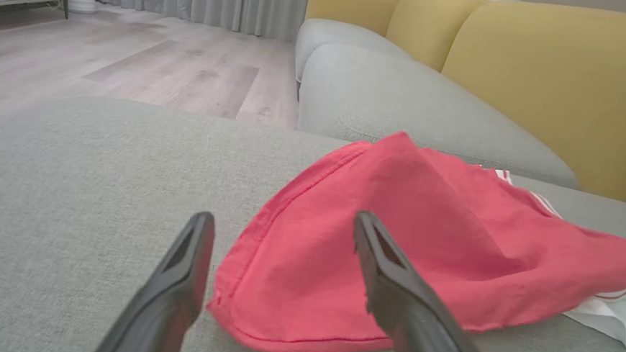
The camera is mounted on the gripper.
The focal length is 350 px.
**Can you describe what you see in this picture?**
I see my two dark gripper fingers in front of a crumpled red piece of fabric lying on a grey sofa, with cushions beside it and a pale floor and curtain behind.

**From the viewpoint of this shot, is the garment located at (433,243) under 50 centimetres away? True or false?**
true

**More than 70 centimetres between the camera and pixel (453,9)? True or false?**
true

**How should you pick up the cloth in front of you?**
I should pinch a raised fold gently and lift slowly so that I don't catch the sofa fabric underneath.

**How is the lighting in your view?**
Bright, soft and even

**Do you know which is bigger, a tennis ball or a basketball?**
A basketball is much bigger than a tennis ball.

